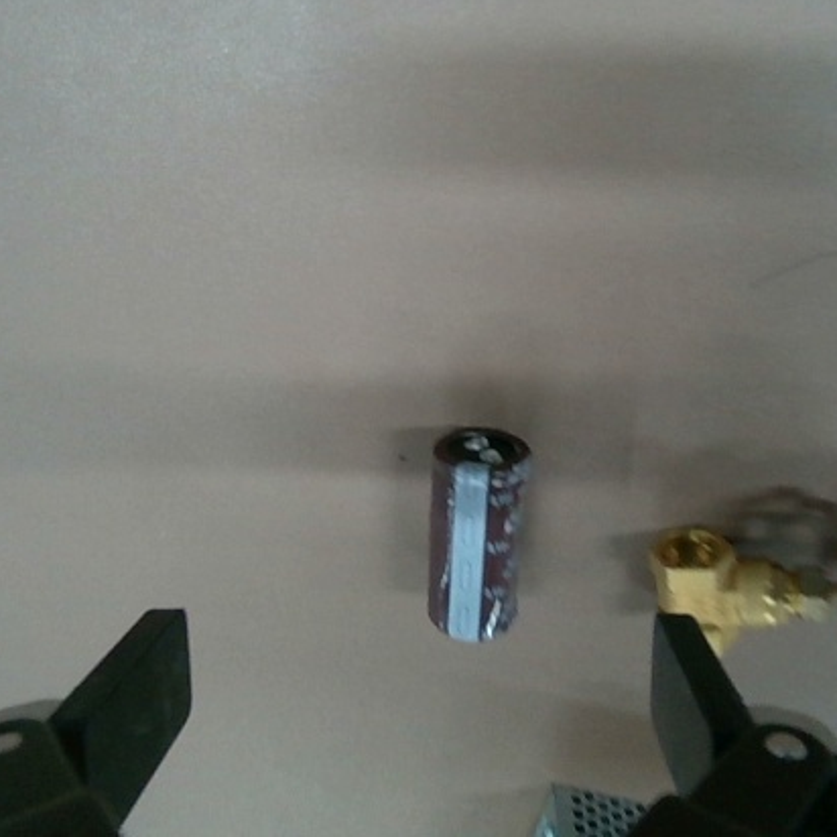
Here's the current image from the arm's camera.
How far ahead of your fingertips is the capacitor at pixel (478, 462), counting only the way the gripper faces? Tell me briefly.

Approx. 0.074 meters.

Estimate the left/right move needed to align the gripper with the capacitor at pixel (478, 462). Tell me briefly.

Roughly 0.013 meters right.

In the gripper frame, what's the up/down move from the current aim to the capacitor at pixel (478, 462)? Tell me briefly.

Around 0.025 meters up, I think.

